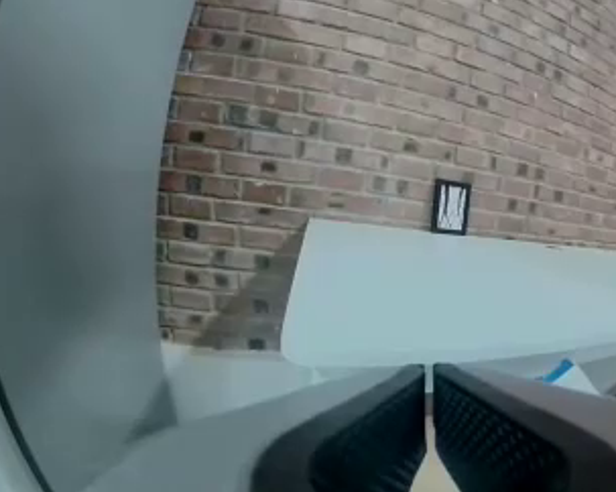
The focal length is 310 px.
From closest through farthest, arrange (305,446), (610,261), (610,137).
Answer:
(305,446), (610,261), (610,137)

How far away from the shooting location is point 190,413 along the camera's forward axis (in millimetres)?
954

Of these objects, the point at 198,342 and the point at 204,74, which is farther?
the point at 198,342

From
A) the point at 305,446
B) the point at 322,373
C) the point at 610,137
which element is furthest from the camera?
the point at 610,137

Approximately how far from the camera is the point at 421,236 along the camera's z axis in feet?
2.403

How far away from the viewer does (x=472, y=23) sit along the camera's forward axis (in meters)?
0.661

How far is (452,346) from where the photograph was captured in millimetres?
227

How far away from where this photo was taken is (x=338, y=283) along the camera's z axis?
0.367 m

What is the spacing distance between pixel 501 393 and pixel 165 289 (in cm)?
90.5

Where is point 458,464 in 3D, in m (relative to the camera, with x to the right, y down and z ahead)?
(0.043, 0.074, 0.082)

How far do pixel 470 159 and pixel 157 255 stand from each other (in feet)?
2.945

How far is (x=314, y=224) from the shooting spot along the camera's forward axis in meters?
0.732

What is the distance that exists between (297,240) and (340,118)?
0.333 m

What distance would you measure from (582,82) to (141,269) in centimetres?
143.3

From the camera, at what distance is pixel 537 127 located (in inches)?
28.60

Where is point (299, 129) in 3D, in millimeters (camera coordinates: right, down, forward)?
(-31, -290, 757)

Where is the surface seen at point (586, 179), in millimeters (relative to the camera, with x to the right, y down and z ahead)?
(962, -227, 760)

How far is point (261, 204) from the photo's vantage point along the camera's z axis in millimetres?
805

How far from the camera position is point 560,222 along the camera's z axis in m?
0.802

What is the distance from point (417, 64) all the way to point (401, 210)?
41.1 centimetres

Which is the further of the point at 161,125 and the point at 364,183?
the point at 364,183

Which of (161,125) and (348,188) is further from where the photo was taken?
(348,188)

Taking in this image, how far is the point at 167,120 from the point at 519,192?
101.7 centimetres
